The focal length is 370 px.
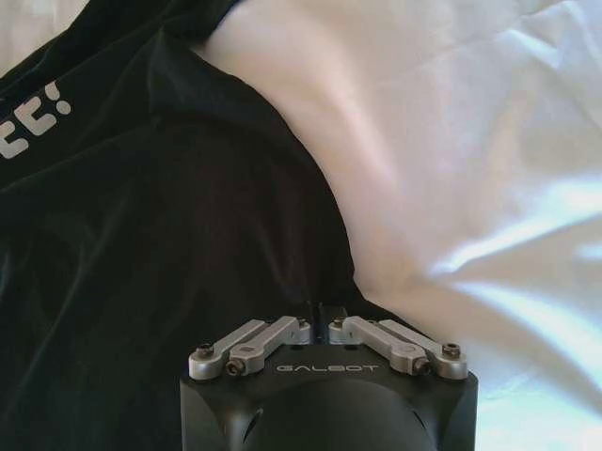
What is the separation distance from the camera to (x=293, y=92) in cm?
28.9

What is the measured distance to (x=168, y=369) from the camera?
261mm

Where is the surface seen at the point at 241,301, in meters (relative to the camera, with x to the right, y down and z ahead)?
(-0.039, 0.051, 0.257)

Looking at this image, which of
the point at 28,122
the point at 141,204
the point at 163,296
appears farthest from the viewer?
the point at 28,122

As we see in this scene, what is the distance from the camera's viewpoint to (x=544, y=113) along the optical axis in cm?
22.4

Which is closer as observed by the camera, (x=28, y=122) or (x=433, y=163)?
(x=433, y=163)

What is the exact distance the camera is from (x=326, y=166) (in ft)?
0.89

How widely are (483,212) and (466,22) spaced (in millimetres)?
131

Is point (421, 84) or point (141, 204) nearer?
point (421, 84)

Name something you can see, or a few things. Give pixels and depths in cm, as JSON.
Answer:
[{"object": "white sheet", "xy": [451, 169], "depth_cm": 23.9}, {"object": "black shirt", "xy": [142, 236], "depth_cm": 30.0}]

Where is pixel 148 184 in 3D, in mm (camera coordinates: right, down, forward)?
(-127, -37, 314)

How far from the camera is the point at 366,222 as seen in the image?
0.26 metres

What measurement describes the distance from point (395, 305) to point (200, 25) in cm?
32.0

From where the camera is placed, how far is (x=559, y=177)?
0.22m

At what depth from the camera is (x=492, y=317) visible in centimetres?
22.0

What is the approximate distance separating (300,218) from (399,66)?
127 millimetres

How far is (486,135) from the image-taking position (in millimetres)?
232
